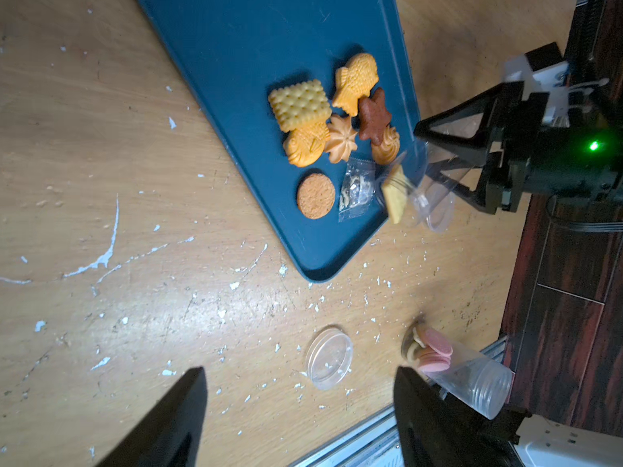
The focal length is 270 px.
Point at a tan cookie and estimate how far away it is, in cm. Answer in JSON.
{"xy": [316, 188], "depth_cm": 26.1}
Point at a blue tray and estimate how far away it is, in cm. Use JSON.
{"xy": [250, 40], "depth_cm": 20.8}
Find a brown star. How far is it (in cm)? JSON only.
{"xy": [376, 117], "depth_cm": 27.3}
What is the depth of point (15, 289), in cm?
16.2
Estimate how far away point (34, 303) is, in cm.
16.8
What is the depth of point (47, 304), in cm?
17.2
